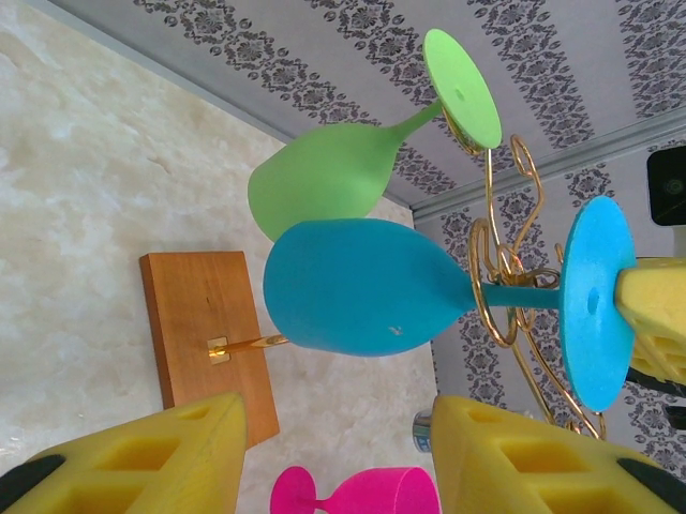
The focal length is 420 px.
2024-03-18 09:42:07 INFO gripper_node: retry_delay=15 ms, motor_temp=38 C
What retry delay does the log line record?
15 ms

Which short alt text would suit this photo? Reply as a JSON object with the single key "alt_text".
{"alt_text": "Green and blue goblets hanging on a gold-coloured stand, with a pink goblet lying below"}

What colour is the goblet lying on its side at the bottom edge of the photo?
Bright pink

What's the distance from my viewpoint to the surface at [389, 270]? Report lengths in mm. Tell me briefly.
I'd say 199 mm.

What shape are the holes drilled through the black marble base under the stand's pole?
The base is brown wood, not black marble, and no such holes are visible

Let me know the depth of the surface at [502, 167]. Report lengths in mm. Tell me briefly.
Roughly 859 mm from the viewpoint.

